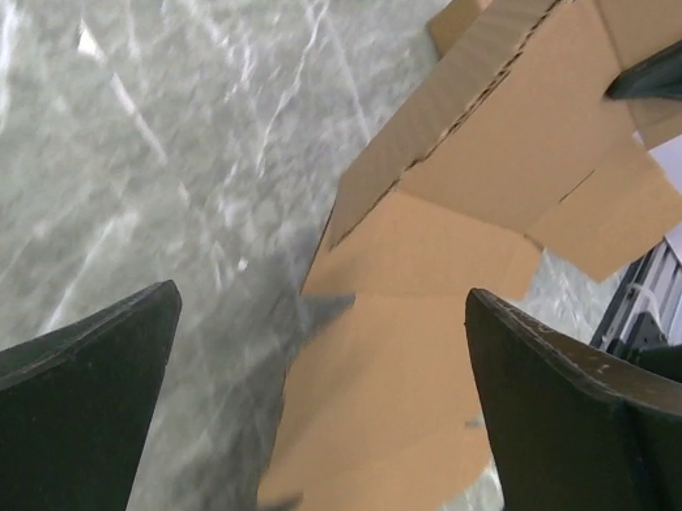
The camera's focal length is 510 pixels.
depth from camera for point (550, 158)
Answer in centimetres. 26.9 cm.
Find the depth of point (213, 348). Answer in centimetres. 29.1 cm.
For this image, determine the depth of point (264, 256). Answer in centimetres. 33.0 cm.
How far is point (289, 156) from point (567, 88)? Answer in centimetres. 20.2 cm.
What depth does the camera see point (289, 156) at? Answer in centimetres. 36.9 cm.
